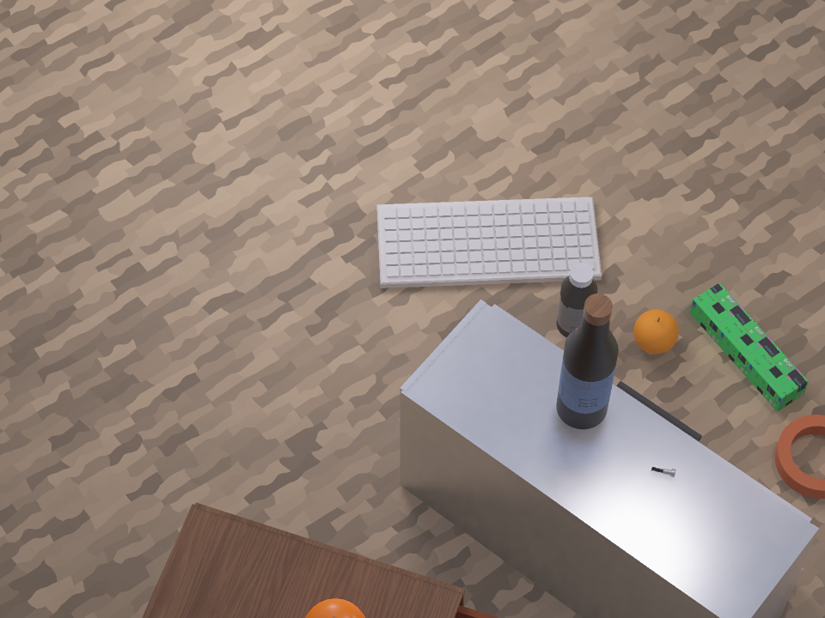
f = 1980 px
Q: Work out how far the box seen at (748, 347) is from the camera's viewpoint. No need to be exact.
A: 2.6 m
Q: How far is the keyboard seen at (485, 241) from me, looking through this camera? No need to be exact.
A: 2.7 m
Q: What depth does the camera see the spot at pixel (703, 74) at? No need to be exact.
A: 2.9 m
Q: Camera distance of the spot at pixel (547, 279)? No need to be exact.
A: 2.7 m
